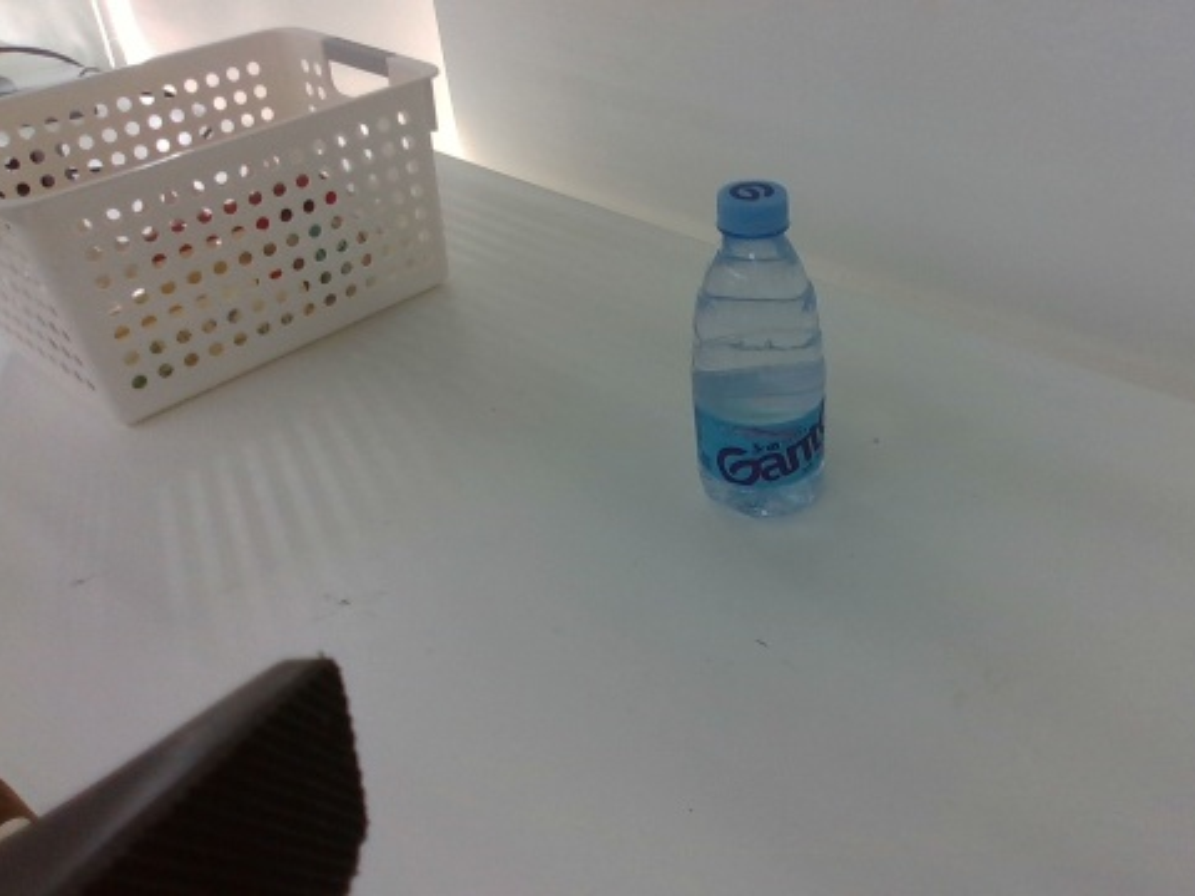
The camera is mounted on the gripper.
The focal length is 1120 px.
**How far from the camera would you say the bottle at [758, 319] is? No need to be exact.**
~51 cm.

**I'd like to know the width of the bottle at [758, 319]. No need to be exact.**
~6 cm.

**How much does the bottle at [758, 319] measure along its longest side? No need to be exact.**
~17 cm.

